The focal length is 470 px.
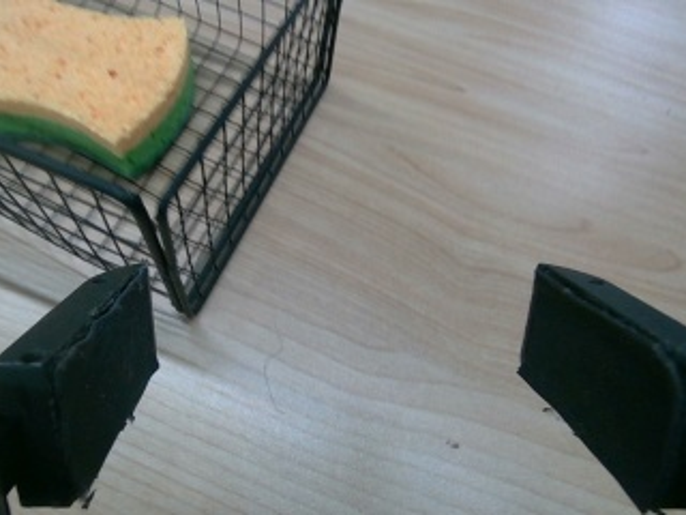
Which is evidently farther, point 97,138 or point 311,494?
point 97,138

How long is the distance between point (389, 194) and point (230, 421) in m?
0.118

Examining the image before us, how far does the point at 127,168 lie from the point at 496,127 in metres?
0.178

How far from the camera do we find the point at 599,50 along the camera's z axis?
28.8cm

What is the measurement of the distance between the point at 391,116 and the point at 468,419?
0.145 m

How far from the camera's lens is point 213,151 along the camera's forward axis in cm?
20.9

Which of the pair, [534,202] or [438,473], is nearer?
[438,473]

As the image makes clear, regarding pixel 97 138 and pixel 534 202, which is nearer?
pixel 97 138

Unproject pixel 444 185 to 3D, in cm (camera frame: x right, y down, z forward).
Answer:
(4.6, -3.3, 22.0)

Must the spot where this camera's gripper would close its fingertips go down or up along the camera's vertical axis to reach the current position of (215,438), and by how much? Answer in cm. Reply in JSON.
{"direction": "down", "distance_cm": 5.3}

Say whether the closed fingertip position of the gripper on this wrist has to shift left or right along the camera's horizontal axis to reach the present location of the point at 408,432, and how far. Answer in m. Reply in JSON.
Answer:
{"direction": "right", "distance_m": 0.024}

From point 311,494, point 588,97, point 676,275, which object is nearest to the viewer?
point 311,494

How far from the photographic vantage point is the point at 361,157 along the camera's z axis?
22.1 cm

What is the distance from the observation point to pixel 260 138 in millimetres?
203

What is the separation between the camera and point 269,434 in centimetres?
15.7

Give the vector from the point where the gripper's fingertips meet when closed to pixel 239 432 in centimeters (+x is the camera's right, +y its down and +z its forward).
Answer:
(-3.4, 5.1, 4.3)

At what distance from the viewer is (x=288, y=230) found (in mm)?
196

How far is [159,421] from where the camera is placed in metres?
0.153

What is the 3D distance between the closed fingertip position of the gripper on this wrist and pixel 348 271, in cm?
7.8

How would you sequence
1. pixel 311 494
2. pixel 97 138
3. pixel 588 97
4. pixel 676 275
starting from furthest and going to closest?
pixel 588 97
pixel 676 275
pixel 97 138
pixel 311 494

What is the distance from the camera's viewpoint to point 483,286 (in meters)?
0.198

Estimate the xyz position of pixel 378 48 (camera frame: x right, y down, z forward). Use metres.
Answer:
(0.019, -0.116, 0.261)

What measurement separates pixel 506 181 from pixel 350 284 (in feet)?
0.314

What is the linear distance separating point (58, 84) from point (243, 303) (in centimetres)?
11.7

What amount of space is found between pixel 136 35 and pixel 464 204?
16.5cm

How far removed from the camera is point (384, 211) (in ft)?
0.682

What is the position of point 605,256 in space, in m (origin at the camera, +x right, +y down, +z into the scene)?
(0.114, 0.000, 0.215)
